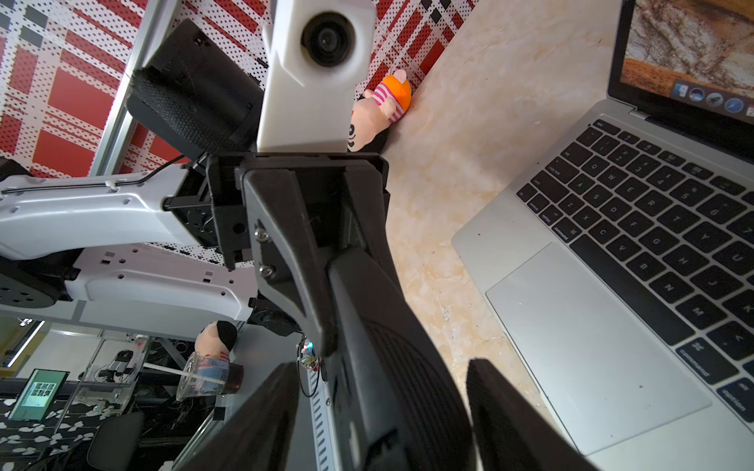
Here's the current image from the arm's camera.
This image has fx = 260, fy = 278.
To center on the silver-grey laptop, the arm must translate right.
Looking through the camera, the silver-grey laptop is about 22.0 cm away.
